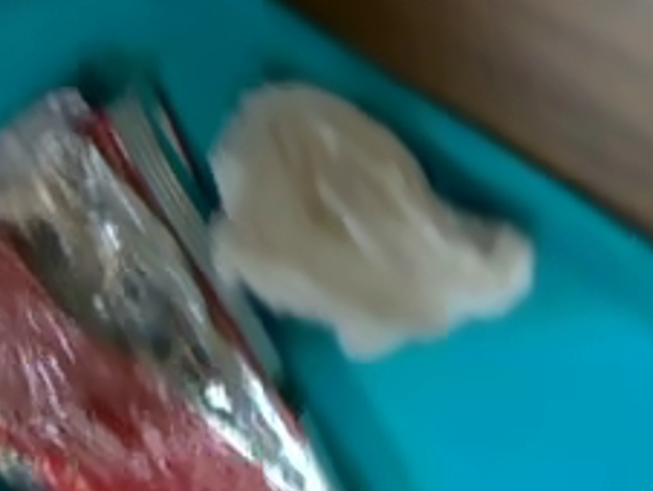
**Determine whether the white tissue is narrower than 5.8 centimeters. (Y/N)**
Y

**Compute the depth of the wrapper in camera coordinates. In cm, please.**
15.2 centimeters

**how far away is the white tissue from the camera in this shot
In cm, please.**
14.7 centimeters

